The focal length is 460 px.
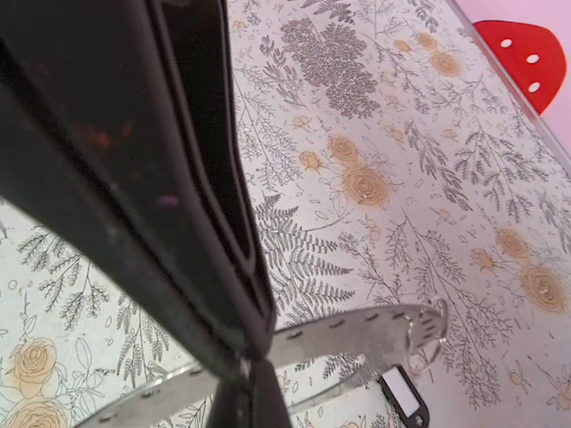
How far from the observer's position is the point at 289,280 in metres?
0.382

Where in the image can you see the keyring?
[353, 333]

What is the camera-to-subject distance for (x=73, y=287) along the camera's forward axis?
34.0 cm

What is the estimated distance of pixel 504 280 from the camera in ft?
1.412

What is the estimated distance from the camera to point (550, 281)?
442mm

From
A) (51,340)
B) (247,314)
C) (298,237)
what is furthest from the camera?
(298,237)

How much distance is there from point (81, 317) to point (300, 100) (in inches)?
11.10

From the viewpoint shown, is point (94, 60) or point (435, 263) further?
point (435, 263)

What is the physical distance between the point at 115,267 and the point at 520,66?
0.637 m

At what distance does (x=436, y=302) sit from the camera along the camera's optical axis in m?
0.405

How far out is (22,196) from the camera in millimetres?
61

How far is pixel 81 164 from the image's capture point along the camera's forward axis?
0.061 m

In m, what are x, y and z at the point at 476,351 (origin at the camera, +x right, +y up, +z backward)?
(0.146, -0.096, -0.394)

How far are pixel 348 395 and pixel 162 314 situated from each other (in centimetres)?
30.5

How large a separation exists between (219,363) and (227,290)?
1.4 cm

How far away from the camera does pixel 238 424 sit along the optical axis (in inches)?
3.19

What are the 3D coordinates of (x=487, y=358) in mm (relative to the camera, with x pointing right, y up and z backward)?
(154, -100, -394)
